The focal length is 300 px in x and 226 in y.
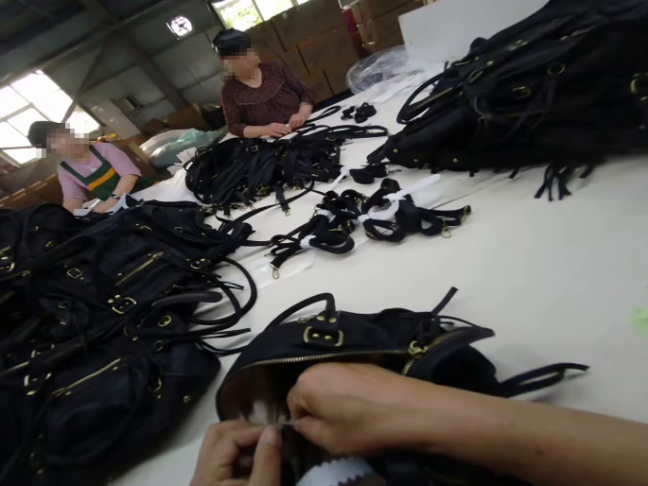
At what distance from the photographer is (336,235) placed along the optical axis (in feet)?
1.829

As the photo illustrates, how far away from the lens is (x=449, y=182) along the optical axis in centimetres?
64.7

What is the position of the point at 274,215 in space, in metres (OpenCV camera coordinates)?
(-0.133, -0.096, 0.767)

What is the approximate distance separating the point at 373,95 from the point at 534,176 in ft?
3.482

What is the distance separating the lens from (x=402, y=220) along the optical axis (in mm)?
529

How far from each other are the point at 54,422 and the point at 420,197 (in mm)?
762

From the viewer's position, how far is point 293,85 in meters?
1.462

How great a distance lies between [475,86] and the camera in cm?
53.7

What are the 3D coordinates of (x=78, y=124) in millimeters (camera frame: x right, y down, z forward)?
(-5919, -3810, 5995)

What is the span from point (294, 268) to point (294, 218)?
21.6 cm

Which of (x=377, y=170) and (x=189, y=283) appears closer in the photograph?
(x=189, y=283)

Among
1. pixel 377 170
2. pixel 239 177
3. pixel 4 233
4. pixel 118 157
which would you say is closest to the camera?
pixel 4 233

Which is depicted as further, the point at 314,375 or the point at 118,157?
the point at 118,157

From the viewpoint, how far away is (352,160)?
889mm

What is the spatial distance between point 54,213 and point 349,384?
0.666m

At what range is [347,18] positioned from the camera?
3.535 metres

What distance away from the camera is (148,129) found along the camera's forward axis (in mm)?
6288

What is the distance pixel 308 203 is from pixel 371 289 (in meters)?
0.413

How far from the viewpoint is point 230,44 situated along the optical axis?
1.176m

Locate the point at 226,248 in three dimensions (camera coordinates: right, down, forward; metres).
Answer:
(-0.217, 0.016, 0.635)

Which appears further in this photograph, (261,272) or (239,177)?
(239,177)

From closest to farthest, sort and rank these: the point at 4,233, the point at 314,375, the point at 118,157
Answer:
1. the point at 314,375
2. the point at 4,233
3. the point at 118,157

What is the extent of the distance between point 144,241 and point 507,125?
68.2 centimetres
